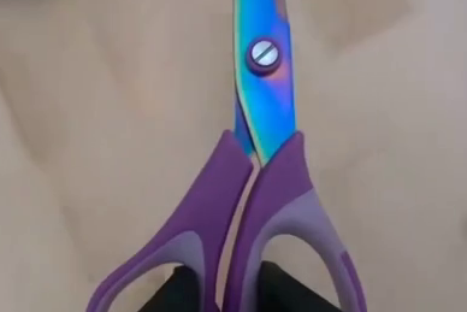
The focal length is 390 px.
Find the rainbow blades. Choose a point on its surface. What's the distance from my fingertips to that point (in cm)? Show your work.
Where the fingertips would meet: pixel (224, 280), depth ≈ 10.9 cm
Rainbow blades: pixel (262, 77), depth ≈ 9.6 cm
Forward = object depth − fingertip depth = 9.6 − 10.9 = -1.3 cm
Right of the fingertips ≈ 0.8 cm
Down from the fingertips ≈ -5.2 cm
Straight-line distance = √(forward² + right² + down²) = √((-1.3)² + 0.8² + (-5.2)²) = 5.4 cm
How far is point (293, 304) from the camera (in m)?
0.079
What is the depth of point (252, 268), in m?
0.099
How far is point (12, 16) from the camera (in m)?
0.191
